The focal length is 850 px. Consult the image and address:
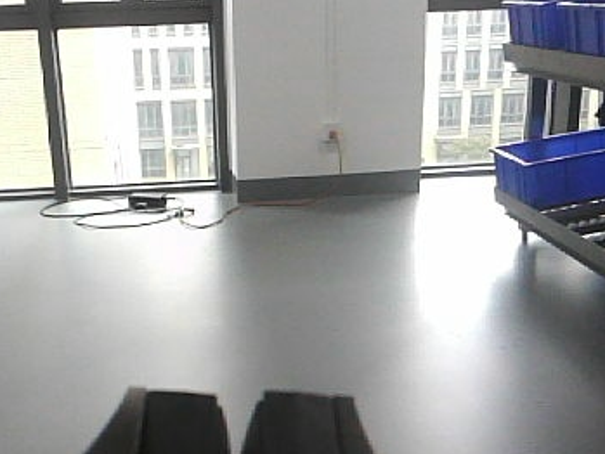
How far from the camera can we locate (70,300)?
106.10 inches

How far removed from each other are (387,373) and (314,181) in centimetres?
180.1

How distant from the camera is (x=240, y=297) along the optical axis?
8.891ft

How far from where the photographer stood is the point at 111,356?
229.2cm

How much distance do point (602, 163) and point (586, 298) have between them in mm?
487

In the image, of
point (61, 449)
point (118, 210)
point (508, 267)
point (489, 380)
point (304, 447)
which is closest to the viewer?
point (304, 447)

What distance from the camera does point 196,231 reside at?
11.173ft

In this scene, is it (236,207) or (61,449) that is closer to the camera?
(61,449)

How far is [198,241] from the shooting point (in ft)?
10.749

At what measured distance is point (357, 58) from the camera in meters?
3.783

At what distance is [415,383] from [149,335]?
0.775 metres

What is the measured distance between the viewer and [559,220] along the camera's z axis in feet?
9.313

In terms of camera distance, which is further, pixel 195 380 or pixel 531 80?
pixel 531 80

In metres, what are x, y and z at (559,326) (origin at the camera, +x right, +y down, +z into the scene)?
(0.711, 0.280, 2.470)

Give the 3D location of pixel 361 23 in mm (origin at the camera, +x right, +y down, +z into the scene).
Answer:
(251, -868, 3752)

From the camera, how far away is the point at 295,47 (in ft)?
12.210

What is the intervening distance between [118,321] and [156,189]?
62.60 inches

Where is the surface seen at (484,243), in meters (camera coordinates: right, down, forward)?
(0.659, 0.062, 3.198)

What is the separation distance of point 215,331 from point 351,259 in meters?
0.775

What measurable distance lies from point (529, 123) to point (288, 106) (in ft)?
3.420

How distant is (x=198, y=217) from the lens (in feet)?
11.831

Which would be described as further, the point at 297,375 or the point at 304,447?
the point at 297,375

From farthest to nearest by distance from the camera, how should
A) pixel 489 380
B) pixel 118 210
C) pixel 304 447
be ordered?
pixel 118 210
pixel 489 380
pixel 304 447
